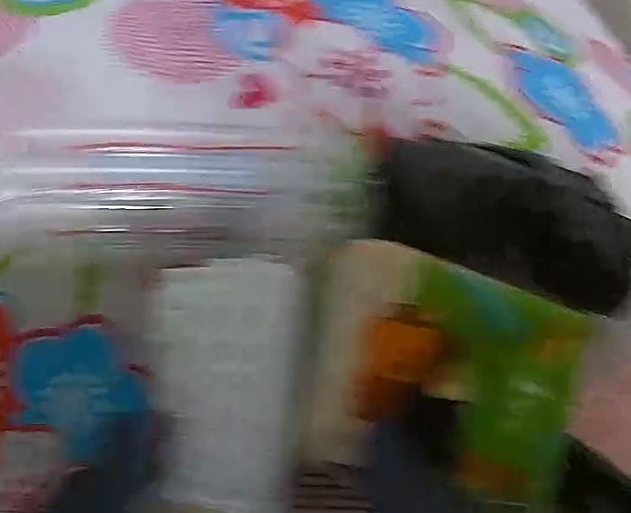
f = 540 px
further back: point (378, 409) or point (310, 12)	point (310, 12)
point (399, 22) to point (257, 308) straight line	18.9 centimetres
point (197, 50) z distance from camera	19.7 centimetres
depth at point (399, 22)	25.0 centimetres
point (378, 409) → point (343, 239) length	6.4 centimetres
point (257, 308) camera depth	12.4 centimetres
